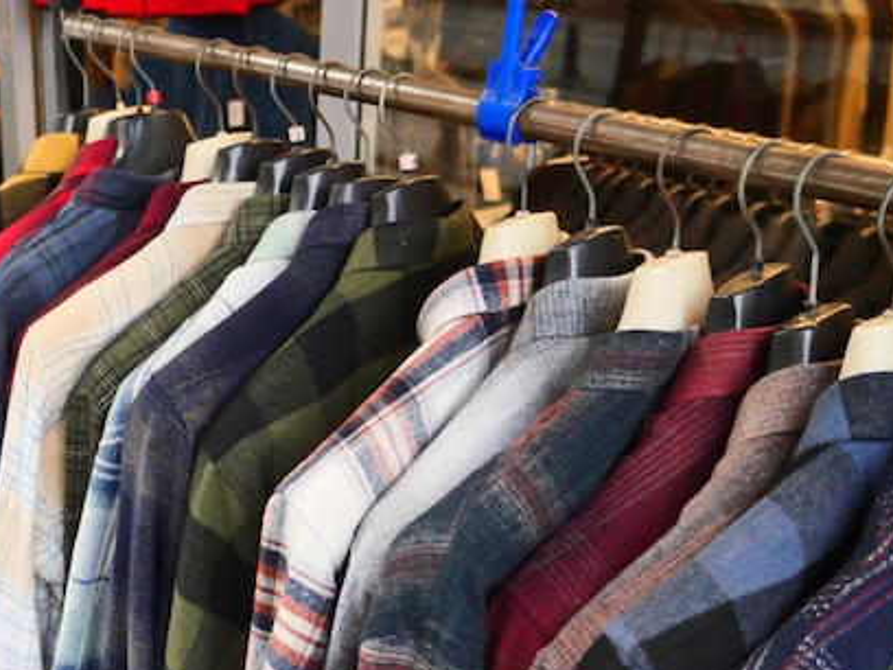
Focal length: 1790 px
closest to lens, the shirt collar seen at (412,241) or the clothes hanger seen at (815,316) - The clothes hanger
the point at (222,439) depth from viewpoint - 1.3 m
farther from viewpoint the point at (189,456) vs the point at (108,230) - The point at (108,230)
